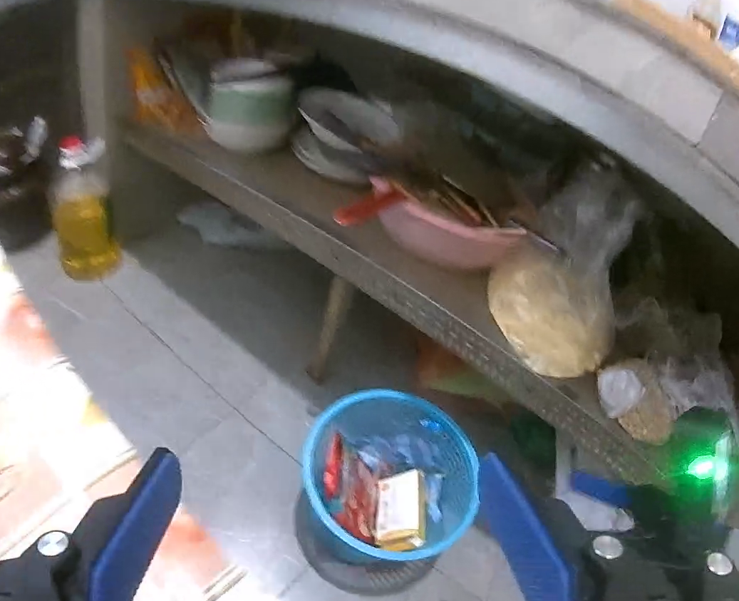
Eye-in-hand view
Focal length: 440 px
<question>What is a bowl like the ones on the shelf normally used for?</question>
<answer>A bowl is normally used for holding or serving food.</answer>
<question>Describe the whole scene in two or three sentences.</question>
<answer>The view looks down at a tiled floor beside a low, cluttered shelf under a counter. The shelf holds bowls, a pink basin and items in clear plastic bags, and a bottle of yellow liquid stands on the floor to the left. A blue bin with wrappers and small packages in it sits between the gripper's fingers.</answer>
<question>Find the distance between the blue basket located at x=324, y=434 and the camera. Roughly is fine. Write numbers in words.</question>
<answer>Fifty-eight centimetres</answer>
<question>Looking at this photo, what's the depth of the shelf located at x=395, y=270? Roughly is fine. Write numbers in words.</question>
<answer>Sixty-one centimetres</answer>
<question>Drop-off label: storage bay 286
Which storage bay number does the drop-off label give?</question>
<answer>The label gives storage bay 286.</answer>
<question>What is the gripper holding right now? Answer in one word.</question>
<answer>Nothing</answer>
